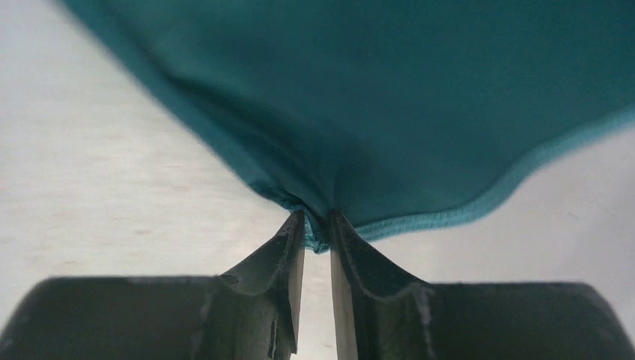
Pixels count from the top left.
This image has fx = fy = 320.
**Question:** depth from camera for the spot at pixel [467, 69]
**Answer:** 125 mm

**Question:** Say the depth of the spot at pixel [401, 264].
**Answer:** 180 mm

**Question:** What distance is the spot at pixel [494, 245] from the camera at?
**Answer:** 177 mm

